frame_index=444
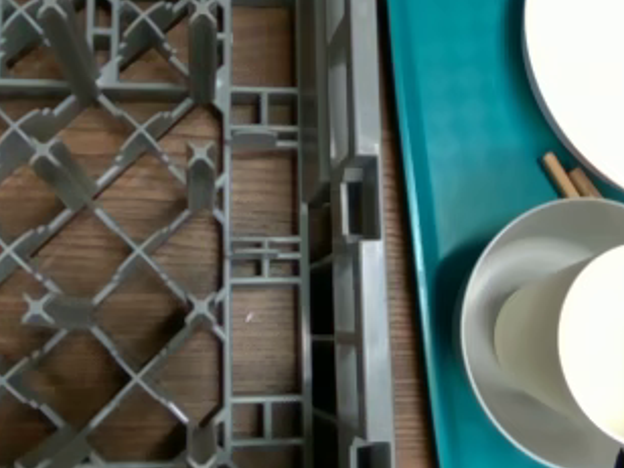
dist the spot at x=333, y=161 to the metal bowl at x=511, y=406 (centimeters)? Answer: 16 cm
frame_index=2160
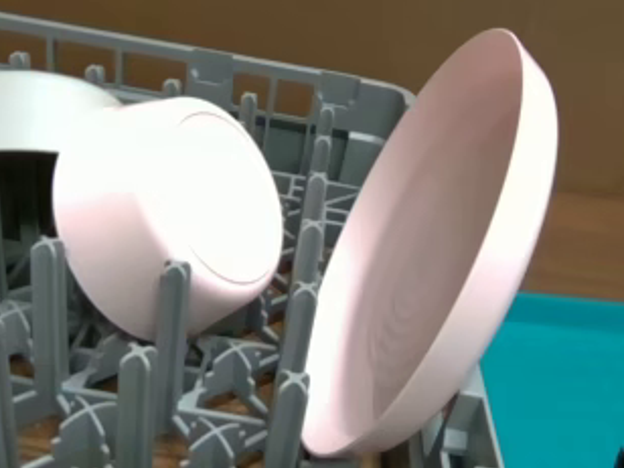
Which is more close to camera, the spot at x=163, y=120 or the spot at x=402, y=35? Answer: the spot at x=163, y=120
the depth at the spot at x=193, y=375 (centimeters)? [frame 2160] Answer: 32 cm
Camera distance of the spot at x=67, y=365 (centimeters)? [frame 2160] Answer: 29 cm
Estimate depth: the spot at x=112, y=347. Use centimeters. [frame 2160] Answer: 31 cm
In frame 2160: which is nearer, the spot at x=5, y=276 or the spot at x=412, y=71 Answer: the spot at x=5, y=276
